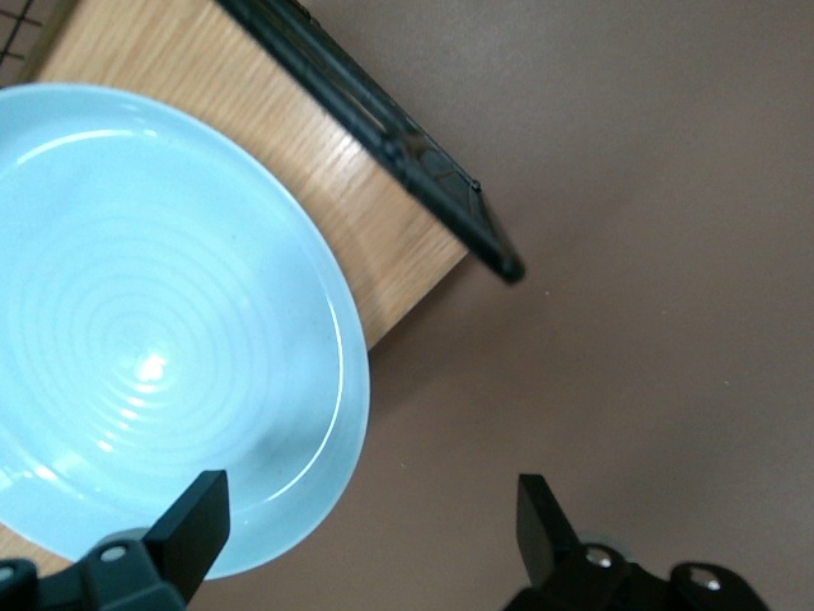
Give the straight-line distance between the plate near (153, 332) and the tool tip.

From the fingertips, the distance to the plate near (153, 332) comes to 10.4 cm.

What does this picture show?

A wrist camera view of a shiny light blue plate on a wooden surface with a black rack-like frame at its edge, above a plain brownish surface, with two black gripper fingers at the bottom.

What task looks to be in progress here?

The robot seems to be picking up or placing a plate.

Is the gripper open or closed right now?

The gripper is open, with its fingers spread apart.

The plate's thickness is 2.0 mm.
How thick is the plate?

2.0 mm

